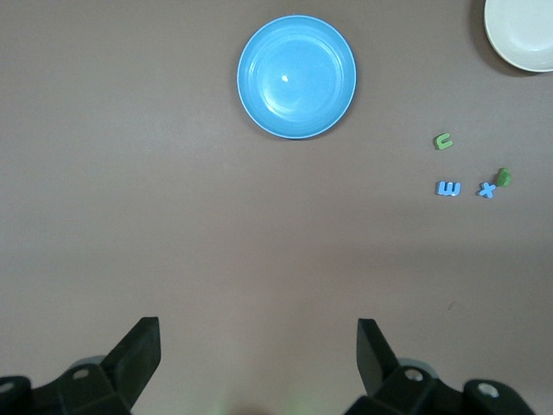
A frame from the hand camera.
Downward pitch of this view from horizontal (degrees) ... 82
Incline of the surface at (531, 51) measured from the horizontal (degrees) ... 9
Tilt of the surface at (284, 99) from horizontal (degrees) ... 1
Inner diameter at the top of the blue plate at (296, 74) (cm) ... 18.7
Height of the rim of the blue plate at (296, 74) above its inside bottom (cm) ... 1.8
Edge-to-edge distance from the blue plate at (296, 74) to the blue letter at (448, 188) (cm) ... 21.1
